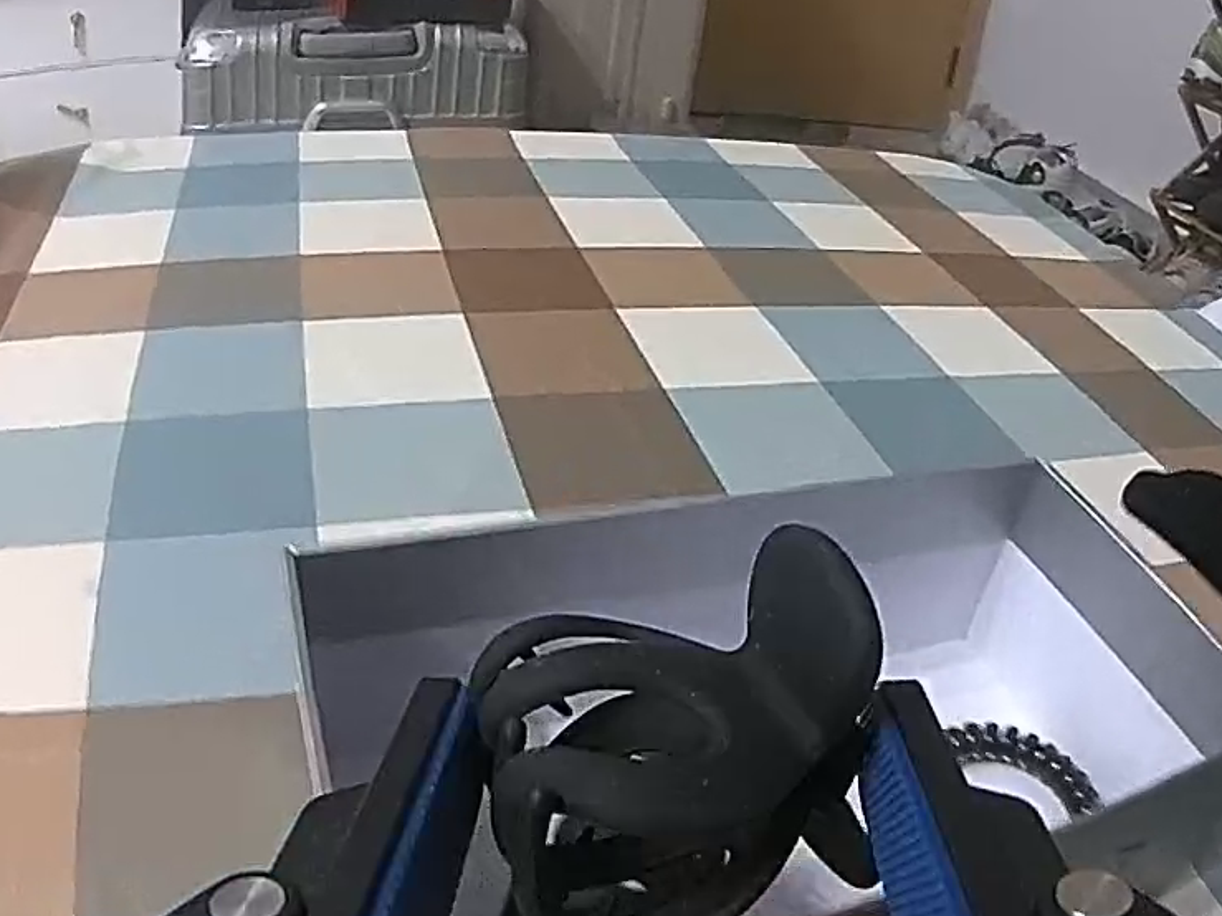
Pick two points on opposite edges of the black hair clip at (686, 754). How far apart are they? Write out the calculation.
Real size ≈ 4.5 cm
Endpoints: (492, 826), (875, 685)
Size in pixels = sqrt((875 - 492)^2 + (826 - 685)^2) = 408 px
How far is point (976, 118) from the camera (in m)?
2.15
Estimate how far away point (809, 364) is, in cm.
40.9
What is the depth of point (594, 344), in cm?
39.4
